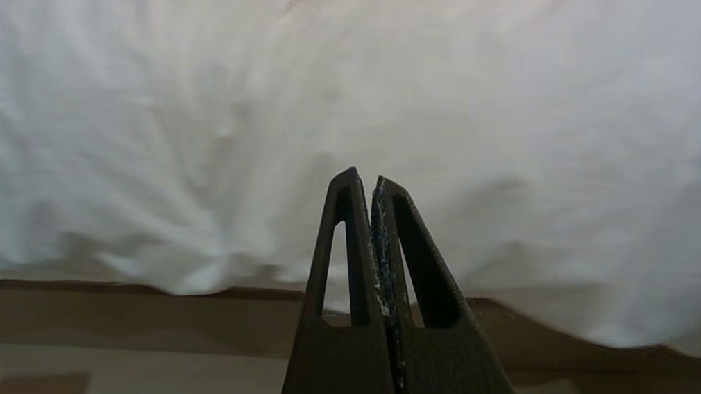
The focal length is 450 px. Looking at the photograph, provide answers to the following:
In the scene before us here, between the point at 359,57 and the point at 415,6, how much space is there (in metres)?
0.063

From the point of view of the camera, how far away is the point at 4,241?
0.398m

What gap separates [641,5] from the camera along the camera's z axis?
1.114ft

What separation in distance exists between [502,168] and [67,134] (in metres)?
0.336

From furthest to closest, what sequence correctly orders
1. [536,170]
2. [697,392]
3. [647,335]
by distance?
[697,392], [647,335], [536,170]

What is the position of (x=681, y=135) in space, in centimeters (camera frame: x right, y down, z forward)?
(22.7, -4.2, 31.5)

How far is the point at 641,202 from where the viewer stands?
0.324 metres

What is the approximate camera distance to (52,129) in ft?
1.165

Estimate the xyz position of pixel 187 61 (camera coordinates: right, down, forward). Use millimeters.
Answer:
(-130, -107, 357)

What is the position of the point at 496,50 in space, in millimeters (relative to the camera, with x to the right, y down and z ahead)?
(106, -106, 334)

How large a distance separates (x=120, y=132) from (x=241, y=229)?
12.3cm

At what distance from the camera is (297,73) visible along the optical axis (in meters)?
0.362

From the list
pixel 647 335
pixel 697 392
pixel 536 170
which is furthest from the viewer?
pixel 697 392

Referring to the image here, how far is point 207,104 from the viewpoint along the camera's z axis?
0.359 m

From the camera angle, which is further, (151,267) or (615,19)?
(151,267)

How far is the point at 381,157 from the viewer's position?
331 mm

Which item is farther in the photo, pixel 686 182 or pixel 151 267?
pixel 151 267

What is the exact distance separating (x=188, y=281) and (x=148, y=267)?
39 millimetres

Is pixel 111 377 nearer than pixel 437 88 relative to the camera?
No

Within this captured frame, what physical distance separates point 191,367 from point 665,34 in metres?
0.784

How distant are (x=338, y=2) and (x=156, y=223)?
0.244 meters

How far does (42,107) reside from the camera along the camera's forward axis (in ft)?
1.166

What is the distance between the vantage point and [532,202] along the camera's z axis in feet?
1.049
